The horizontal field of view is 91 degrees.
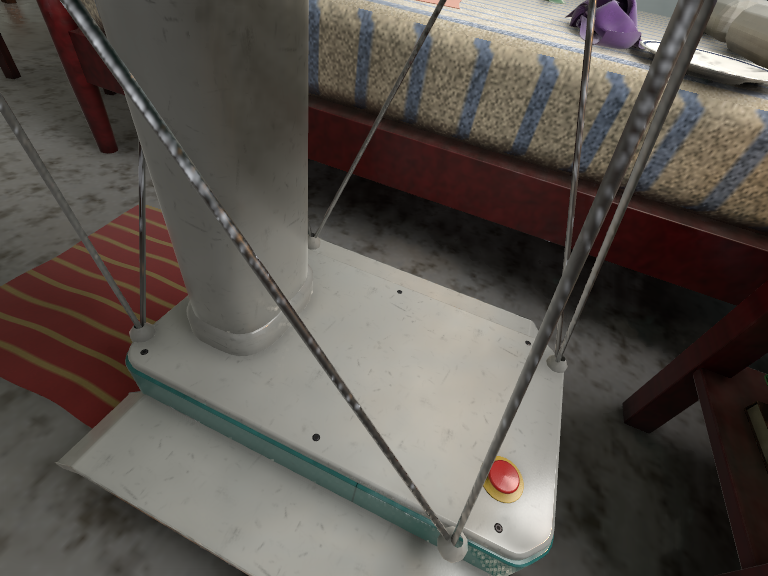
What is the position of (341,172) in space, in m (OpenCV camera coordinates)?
(-0.144, -0.392, 1.272)

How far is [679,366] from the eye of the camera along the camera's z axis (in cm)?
63.2

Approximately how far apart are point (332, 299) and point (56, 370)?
1.663 ft

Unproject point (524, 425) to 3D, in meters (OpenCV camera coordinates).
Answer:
(0.170, 0.166, 0.453)

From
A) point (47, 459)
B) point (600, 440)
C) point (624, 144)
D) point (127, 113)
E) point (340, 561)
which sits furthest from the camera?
point (127, 113)

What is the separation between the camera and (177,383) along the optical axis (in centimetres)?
42.8

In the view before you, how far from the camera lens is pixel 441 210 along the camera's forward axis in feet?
3.907

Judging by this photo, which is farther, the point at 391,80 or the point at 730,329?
the point at 391,80

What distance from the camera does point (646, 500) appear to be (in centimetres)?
62.9

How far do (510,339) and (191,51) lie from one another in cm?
49.2

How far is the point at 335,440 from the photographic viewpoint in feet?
1.336

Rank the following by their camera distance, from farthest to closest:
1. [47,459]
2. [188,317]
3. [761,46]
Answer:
1. [761,46]
2. [47,459]
3. [188,317]

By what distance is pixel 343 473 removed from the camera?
1.283 feet

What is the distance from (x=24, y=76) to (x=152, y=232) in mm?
1190

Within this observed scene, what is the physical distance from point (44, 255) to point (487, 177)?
0.965 m

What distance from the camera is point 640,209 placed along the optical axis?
2.240 feet

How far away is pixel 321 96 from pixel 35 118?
1.104 meters

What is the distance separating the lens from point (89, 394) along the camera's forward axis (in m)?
0.620

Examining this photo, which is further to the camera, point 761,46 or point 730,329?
point 761,46

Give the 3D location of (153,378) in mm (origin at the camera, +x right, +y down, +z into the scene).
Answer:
(-271, 106, 440)

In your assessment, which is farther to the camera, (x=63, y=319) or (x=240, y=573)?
(x=63, y=319)

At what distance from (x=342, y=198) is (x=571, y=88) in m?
0.694

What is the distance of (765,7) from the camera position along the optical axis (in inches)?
31.95
